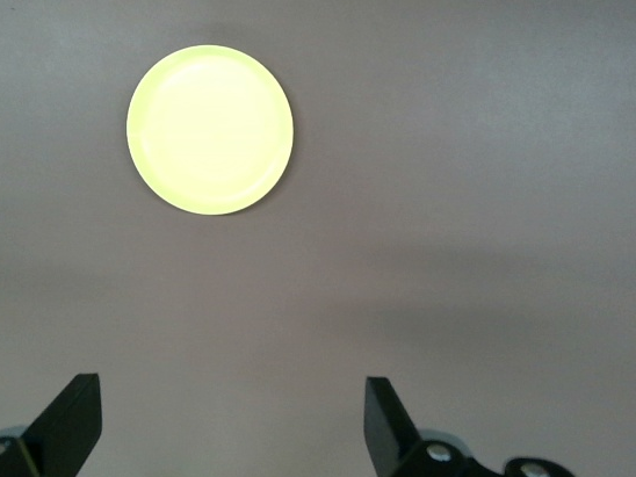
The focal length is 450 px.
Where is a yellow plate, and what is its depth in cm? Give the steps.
Location: (209, 113)
Edges: (210, 45), (210, 214)
Size in pixels = 214 - 45 = 169 px
Physical size ≈ 18.5 cm
Distance = focal length × physical size / size in pixels = 450 × 18.5 / 169 = 49.3 cm
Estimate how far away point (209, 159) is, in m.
0.515
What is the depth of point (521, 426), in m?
0.581
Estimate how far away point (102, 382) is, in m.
0.583
